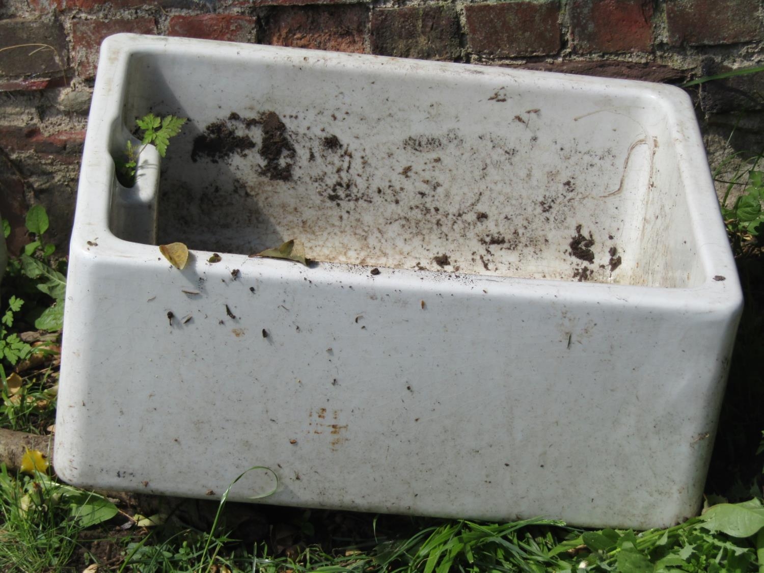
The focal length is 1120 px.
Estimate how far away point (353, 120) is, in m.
1.195
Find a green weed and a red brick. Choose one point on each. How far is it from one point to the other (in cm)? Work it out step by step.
Green weed: pixel (148, 136), depth ≈ 109.2 cm
Red brick: pixel (318, 27), depth ≈ 125.4 cm
Gap across the image ≈ 21.2 cm
Depth gap = 125.4 − 109.2 = 16.2 cm
Total distance = √(gap across the image² + depth gap²) = √(21.2² + 16.2²) = 26.7 cm
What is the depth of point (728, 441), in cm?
112.2
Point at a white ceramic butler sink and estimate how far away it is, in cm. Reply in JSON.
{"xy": [412, 287], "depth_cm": 91.2}
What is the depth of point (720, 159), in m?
1.343
